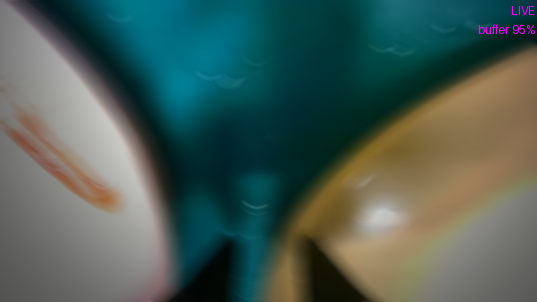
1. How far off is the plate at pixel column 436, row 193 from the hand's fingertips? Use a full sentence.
Measured at the fingertips, my distance to the plate at pixel column 436, row 193 is 0.06 meters.
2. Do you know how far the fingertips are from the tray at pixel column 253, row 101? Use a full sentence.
The gap between the jaw tips and the tray at pixel column 253, row 101 is about 0.05 meters.
